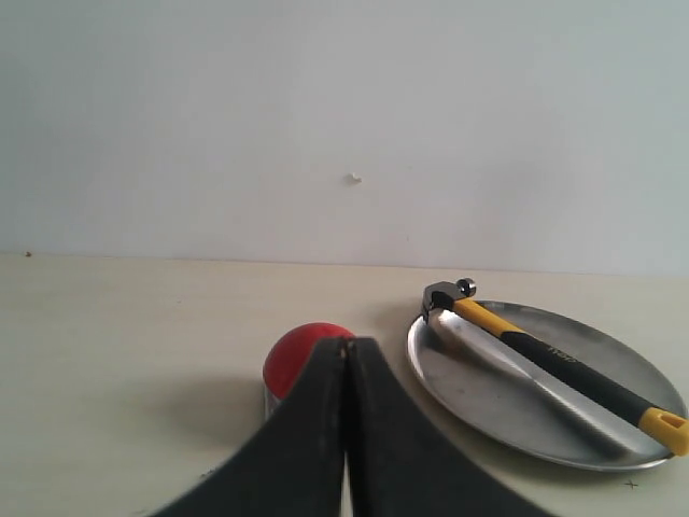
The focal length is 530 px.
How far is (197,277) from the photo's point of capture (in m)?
0.652

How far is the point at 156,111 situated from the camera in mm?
610

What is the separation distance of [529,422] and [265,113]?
43.1 centimetres

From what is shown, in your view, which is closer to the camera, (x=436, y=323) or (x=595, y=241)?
(x=436, y=323)

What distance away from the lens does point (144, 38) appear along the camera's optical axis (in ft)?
1.884

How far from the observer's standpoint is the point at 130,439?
39.5cm

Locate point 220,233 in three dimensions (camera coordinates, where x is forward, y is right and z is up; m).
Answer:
(0.688, -0.158, 0.002)

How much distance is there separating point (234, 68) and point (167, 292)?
10.46 inches

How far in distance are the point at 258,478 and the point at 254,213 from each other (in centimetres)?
62.9

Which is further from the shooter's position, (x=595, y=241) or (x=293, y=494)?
(x=595, y=241)

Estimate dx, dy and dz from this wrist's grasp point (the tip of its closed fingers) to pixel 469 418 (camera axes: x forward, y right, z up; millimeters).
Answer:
(333, 107, -124)

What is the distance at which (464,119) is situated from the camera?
26.32 inches

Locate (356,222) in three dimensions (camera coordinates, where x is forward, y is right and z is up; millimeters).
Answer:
(711, 20, 17)

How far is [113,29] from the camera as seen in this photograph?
566mm

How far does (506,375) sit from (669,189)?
43.4cm

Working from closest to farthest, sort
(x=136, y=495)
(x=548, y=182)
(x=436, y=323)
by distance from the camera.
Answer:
(x=136, y=495), (x=436, y=323), (x=548, y=182)

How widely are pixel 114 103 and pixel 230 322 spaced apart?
279 mm

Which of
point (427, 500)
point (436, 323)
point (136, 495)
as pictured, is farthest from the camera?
point (436, 323)

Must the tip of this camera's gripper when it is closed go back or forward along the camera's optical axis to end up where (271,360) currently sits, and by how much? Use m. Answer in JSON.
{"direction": "forward", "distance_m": 0.296}

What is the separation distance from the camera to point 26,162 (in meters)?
0.614

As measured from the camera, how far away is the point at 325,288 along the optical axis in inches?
26.08

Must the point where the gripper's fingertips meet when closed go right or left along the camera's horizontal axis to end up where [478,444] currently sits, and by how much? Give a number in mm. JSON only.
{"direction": "right", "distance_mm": 108}

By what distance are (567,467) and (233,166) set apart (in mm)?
471

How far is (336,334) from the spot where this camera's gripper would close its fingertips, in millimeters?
309

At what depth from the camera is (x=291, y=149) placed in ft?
2.142

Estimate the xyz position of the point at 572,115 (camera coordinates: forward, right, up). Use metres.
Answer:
(0.688, 0.296, 0.153)
